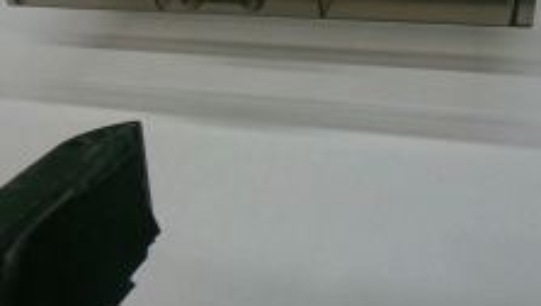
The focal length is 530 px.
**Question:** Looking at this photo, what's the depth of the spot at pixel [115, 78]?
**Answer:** 0.255 m

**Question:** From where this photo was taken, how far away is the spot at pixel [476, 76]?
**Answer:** 0.210 m

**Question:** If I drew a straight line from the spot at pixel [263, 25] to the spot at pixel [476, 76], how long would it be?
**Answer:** 0.110 m

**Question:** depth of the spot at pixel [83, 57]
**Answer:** 0.273 m

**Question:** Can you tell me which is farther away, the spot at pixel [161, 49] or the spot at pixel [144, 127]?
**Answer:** The spot at pixel [161, 49]

